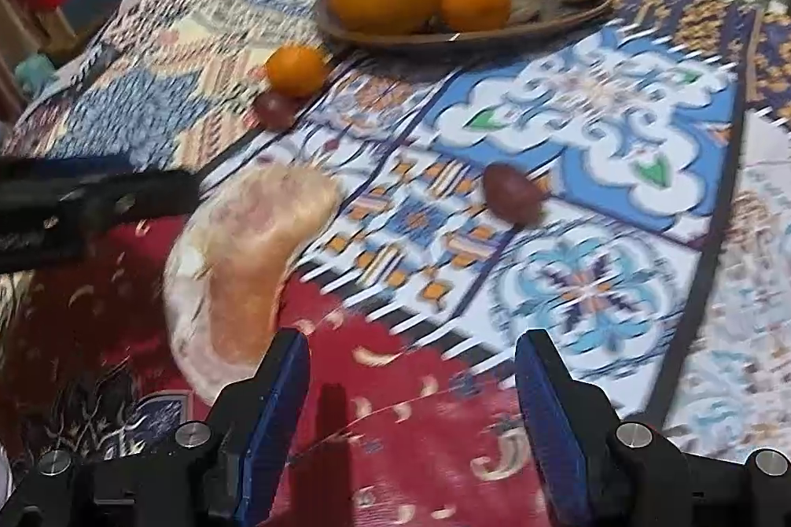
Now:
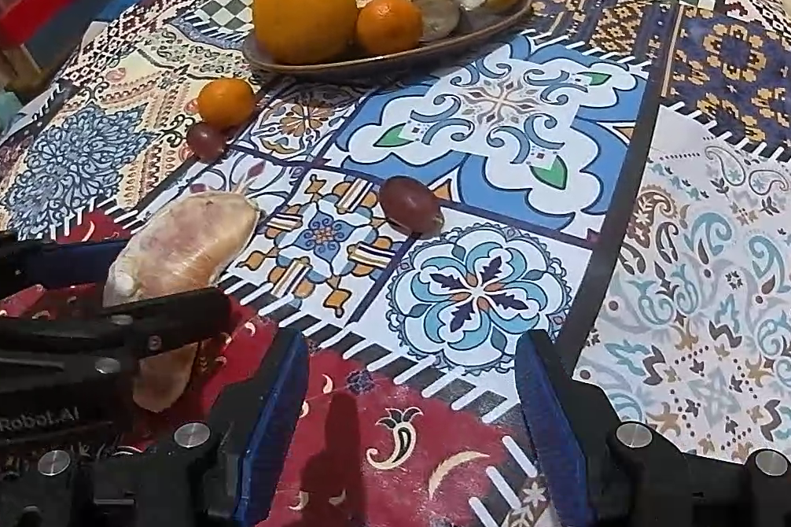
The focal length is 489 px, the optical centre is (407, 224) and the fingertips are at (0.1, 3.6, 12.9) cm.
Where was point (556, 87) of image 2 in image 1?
[649, 82]
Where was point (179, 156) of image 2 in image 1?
[242, 125]
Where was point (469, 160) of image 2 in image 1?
[568, 150]
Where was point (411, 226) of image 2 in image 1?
[514, 217]
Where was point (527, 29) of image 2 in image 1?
[613, 19]
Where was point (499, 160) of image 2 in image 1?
[599, 153]
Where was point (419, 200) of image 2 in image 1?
[520, 189]
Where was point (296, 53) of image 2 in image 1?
[377, 23]
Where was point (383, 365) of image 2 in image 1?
[491, 366]
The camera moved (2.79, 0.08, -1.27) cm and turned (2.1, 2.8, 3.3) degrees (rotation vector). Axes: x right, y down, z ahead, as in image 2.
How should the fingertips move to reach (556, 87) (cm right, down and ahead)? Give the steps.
Match in image 1: (649, 82)
Lens distortion: too large to triangulate
Estimated depth ≈ 22.4 cm
Right of the camera ≈ 7.3 cm
Down from the camera ≈ -6.7 cm
From the fingertips = (right, down, depth) - fingertips = (7.3, -6.7, 22.4) - (0.1, 3.6, 12.9) = (7.2, -10.3, 9.5) cm
Between the fingers? no
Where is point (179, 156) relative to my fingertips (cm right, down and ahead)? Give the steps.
Match in image 1: (242, 125)
Lens distortion: too large to triangulate
Estimated depth ≈ 25.8 cm
Right of the camera ≈ -13.1 cm
Down from the camera ≈ -3.9 cm
From the fingertips = (right, down, depth) - fingertips = (-13.1, -3.9, 25.8) - (0.1, 3.6, 12.9) = (-13.2, -7.5, 12.9) cm
Between the fingers? no
